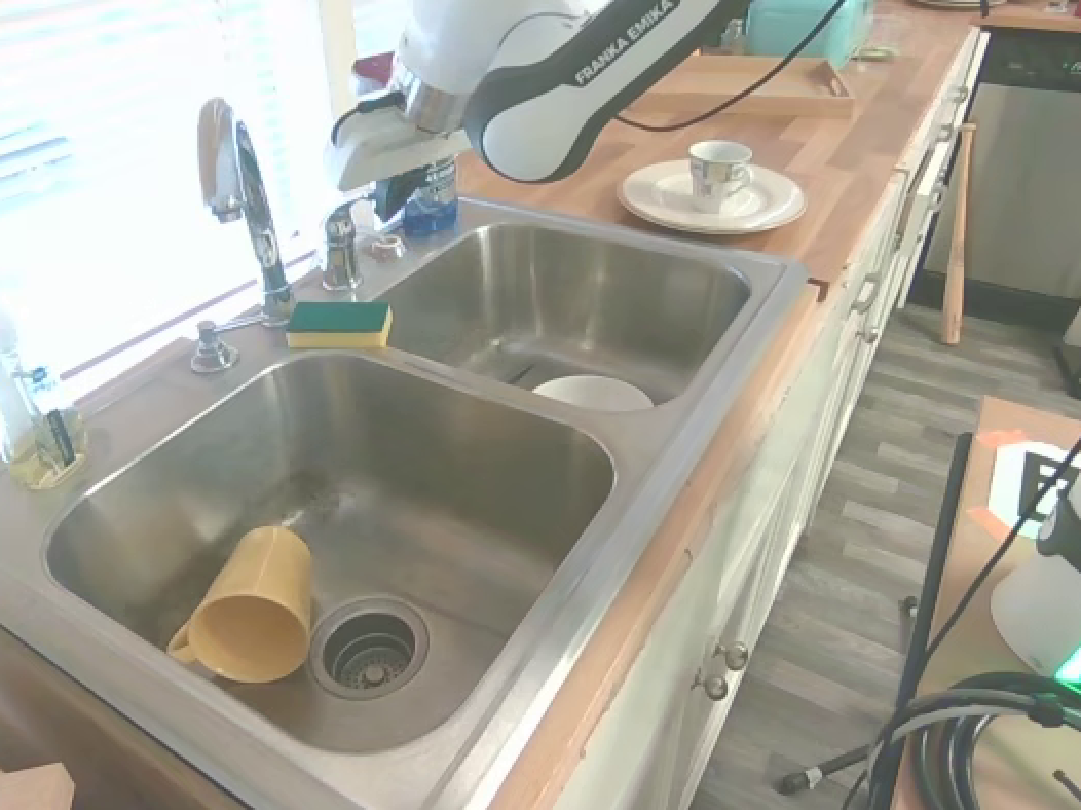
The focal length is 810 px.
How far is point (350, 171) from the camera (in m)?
0.740
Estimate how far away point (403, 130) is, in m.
0.736
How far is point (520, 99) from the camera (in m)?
0.591
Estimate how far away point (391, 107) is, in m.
0.723
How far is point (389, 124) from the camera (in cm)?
72.1
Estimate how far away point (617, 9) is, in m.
0.544
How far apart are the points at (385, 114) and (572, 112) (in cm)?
20.7
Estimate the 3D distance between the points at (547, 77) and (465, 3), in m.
0.105
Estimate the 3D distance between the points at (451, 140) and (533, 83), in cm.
23.1
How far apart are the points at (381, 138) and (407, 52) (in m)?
0.078
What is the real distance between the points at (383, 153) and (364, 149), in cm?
2.9
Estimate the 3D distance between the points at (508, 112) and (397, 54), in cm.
16.2
